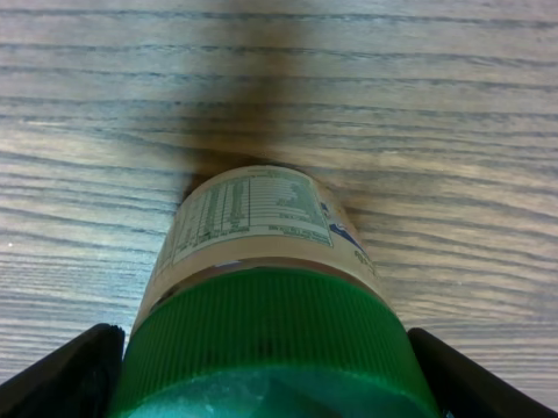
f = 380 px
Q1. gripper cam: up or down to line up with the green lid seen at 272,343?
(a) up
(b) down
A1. (a) up

